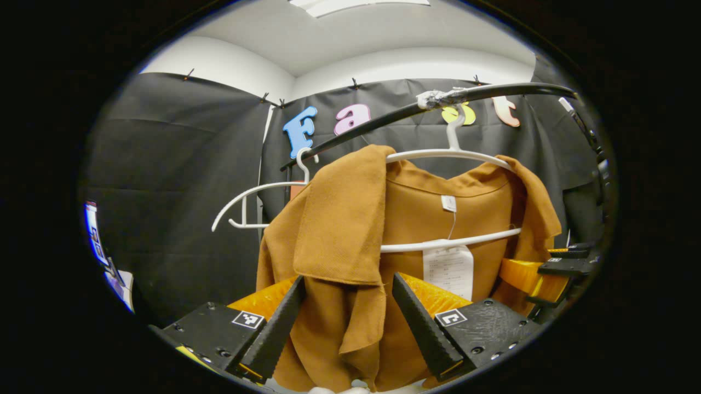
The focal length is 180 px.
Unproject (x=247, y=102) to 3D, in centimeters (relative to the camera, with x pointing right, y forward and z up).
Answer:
(-65.7, 82.8, 72.1)

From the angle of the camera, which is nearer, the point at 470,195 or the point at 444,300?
the point at 444,300

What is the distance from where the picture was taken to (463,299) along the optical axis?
0.245ft

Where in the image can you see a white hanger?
(454, 140)

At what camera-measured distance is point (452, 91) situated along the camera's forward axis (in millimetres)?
133

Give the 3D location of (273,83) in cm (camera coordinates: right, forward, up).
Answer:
(-84.0, 138.7, 146.8)

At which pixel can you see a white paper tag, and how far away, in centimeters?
(448, 271), 13.8 centimeters

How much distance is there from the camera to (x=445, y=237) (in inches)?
5.72

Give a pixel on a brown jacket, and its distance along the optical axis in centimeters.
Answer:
(416, 219), 15.0 centimeters

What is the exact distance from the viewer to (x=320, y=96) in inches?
37.13

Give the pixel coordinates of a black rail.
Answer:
(493,92)

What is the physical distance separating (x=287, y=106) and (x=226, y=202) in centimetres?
84.0

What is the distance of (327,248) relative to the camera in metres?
0.110

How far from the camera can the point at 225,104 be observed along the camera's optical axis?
27.30 inches

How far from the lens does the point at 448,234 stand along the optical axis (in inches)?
5.71

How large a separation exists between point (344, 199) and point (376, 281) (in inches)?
2.67

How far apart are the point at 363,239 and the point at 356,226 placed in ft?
0.036

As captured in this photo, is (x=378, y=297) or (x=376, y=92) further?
(x=376, y=92)

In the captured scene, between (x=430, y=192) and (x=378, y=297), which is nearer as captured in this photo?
(x=378, y=297)

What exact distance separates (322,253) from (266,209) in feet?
3.122

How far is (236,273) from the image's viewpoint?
736 mm
